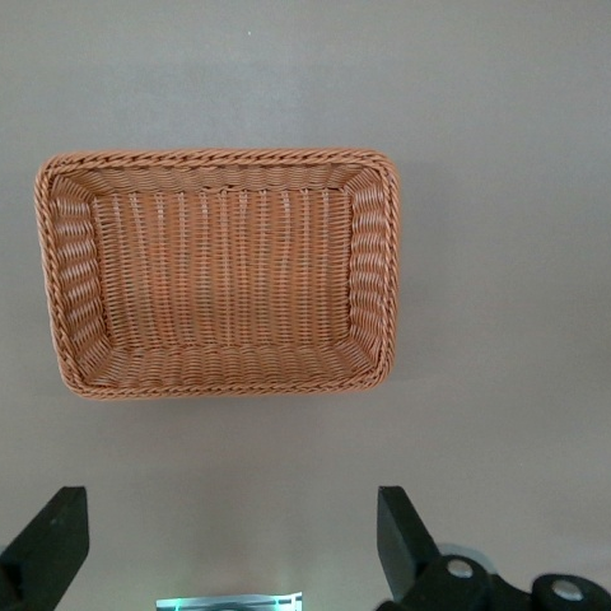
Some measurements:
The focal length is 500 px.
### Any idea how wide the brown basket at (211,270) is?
23.8 cm.

